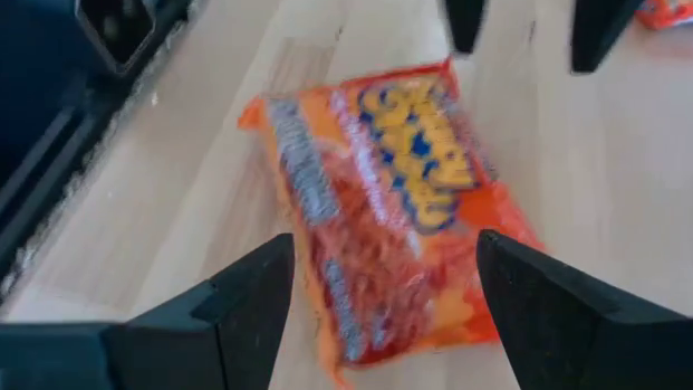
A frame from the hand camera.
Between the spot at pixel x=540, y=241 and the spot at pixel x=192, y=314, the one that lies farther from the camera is the spot at pixel x=540, y=241.
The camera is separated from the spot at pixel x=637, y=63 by 27.1 cm.
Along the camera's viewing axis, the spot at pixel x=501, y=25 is 26.7 cm out.
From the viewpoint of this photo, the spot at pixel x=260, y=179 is 18.3 cm away.
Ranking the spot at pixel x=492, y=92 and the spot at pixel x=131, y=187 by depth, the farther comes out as the spot at pixel x=492, y=92.
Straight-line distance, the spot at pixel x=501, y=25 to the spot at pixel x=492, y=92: 6.9 cm.
